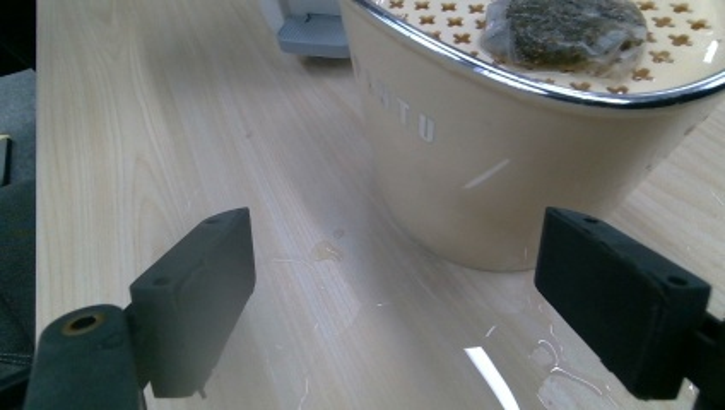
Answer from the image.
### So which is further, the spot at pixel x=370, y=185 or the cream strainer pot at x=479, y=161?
spot at pixel x=370, y=185

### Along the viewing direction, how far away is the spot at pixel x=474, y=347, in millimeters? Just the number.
178

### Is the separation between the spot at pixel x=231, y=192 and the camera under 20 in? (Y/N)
Y.

